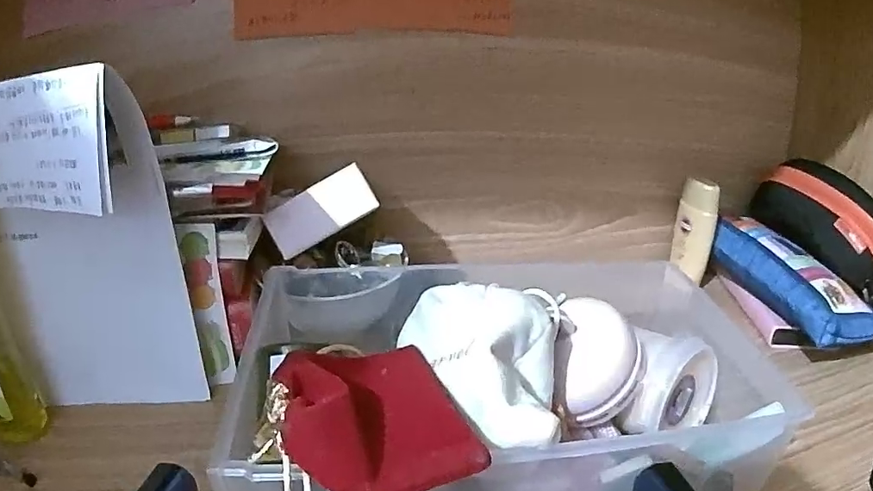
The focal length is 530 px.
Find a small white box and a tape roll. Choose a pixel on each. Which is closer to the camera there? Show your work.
Small white box: at (321, 210), depth ≈ 33.1 cm
Tape roll: at (676, 387), depth ≈ 24.3 cm
Comparison: 24.3 < 33.1
Closer: tape roll
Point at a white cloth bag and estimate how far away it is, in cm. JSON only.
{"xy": [486, 348], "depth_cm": 18.9}
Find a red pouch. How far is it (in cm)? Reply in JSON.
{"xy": [389, 425], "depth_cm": 18.3}
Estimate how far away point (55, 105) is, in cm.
18.2
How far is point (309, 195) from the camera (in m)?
0.328
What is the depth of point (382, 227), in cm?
41.9
